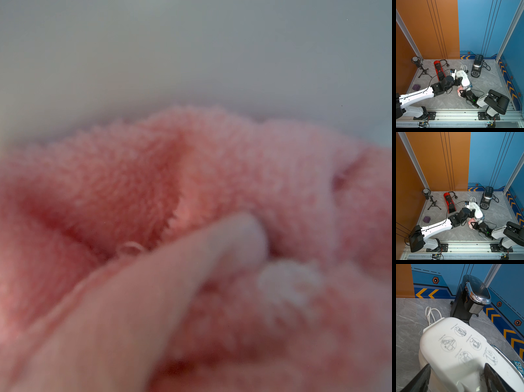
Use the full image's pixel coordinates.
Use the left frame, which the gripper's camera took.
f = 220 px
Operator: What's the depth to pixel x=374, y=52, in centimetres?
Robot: Approximately 6.9 cm
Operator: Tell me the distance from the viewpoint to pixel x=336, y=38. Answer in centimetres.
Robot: Approximately 6.5 cm
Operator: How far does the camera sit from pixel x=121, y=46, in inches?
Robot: Approximately 1.9 in
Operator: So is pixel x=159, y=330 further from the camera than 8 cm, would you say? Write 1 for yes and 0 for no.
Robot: 0
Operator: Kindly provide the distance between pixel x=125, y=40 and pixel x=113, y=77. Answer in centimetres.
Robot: Approximately 0.8 cm
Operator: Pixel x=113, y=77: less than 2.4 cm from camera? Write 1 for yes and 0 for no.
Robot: 0
